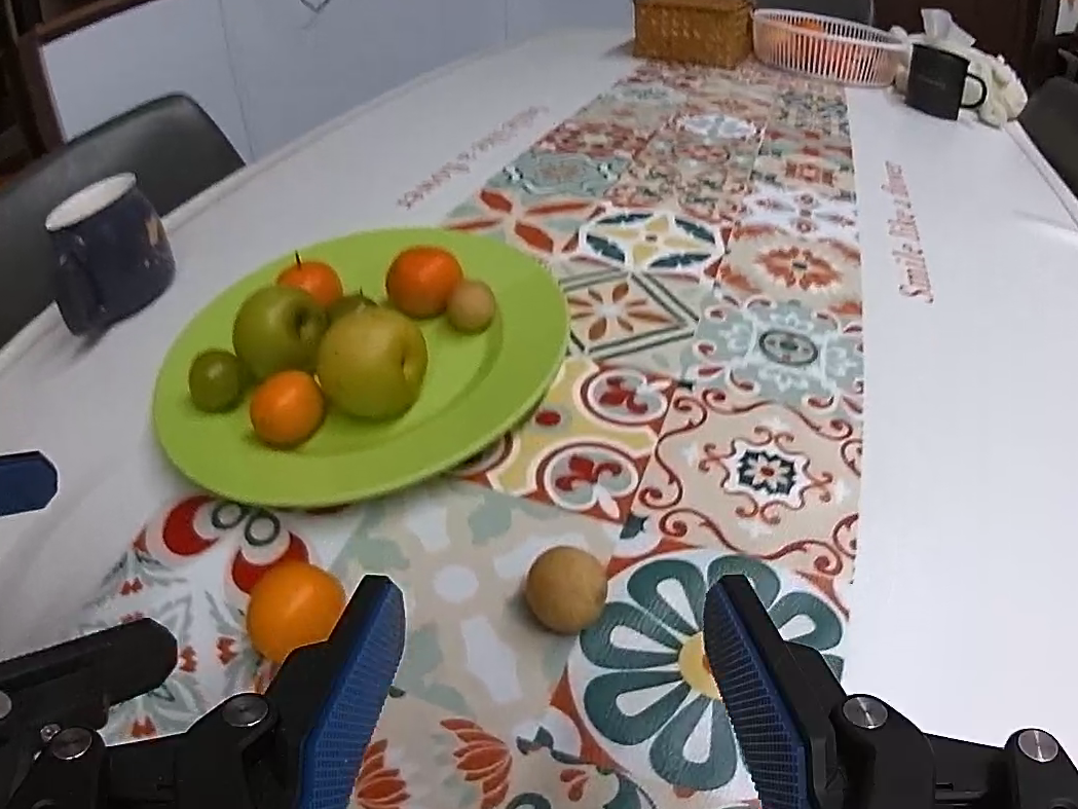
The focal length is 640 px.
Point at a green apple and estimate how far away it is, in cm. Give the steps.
Pixel: (370, 356)
Edges: (360, 417), (382, 307)
Apparent size = √((382 − 360)² + (417 − 307)²) = 112 px
True size ≈ 4.8 cm
Depth = focal length × true size ÷ apparent size = 640 × 4.8 ÷ 112 = 27.4 cm
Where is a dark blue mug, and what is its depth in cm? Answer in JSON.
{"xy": [113, 258], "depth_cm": 34.5}
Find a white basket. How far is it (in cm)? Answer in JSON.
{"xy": [792, 40], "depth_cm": 75.3}
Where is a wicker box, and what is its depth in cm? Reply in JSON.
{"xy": [678, 27], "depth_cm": 78.0}
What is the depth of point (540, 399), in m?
0.294
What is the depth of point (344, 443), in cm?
26.9
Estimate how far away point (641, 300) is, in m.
0.351
